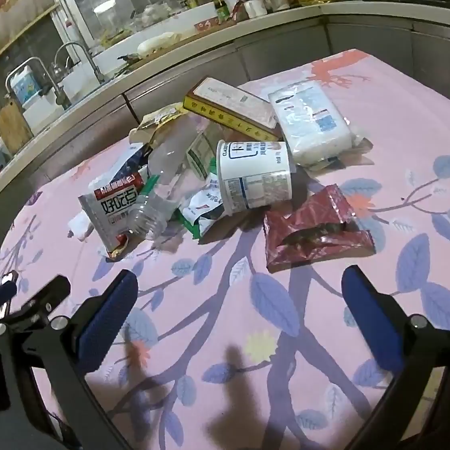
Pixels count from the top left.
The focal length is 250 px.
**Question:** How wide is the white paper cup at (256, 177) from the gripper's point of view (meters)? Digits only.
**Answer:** 0.058

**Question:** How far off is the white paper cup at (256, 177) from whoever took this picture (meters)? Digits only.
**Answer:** 0.193

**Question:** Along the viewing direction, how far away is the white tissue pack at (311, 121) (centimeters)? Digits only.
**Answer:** 22.4

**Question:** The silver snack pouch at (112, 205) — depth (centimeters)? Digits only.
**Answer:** 23.5

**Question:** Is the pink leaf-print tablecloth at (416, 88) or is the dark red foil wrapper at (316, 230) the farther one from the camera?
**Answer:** pink leaf-print tablecloth

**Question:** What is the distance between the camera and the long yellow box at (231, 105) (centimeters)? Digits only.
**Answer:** 27.1

